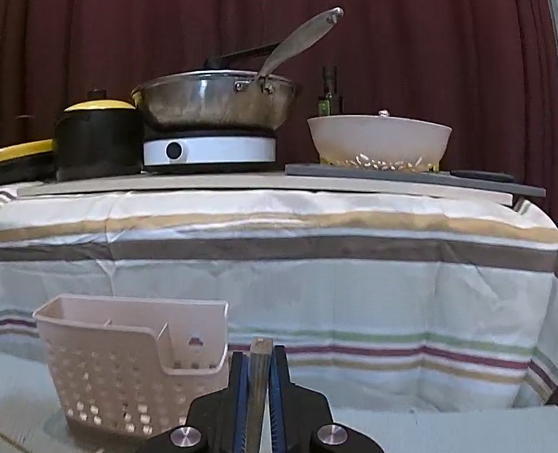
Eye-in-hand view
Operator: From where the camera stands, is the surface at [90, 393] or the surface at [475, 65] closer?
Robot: The surface at [90, 393]
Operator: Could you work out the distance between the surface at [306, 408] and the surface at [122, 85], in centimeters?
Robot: 117.2 centimeters
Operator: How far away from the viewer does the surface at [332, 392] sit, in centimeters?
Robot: 48.1 centimeters
